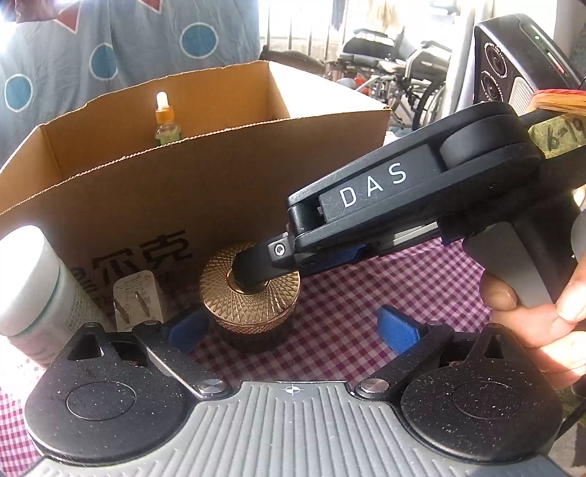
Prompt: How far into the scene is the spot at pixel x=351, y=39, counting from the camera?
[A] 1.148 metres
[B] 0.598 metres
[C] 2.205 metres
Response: A

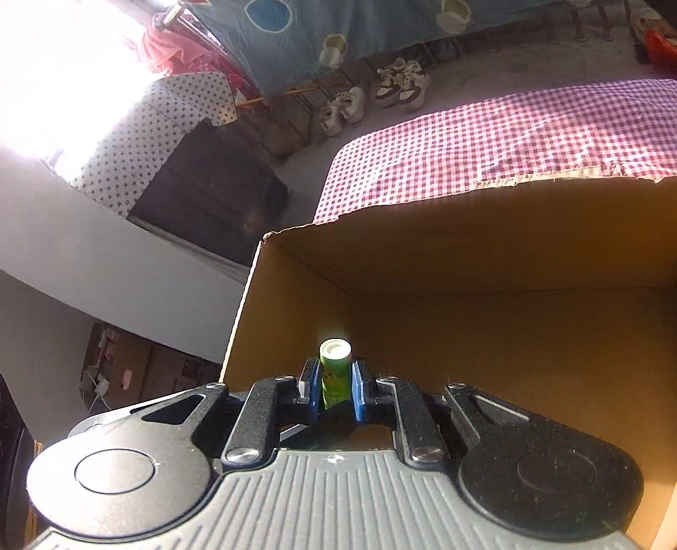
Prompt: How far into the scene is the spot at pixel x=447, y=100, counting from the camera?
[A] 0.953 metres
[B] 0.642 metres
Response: A

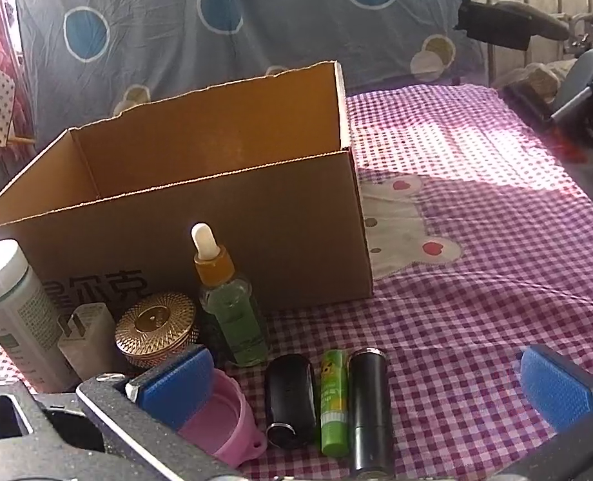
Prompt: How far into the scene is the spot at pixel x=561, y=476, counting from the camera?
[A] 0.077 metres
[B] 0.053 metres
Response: B

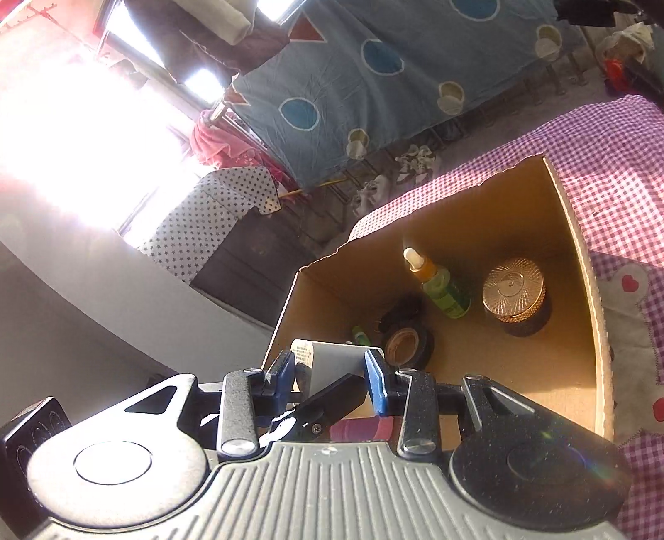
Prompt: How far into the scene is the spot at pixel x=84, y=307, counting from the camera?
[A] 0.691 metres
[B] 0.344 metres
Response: A

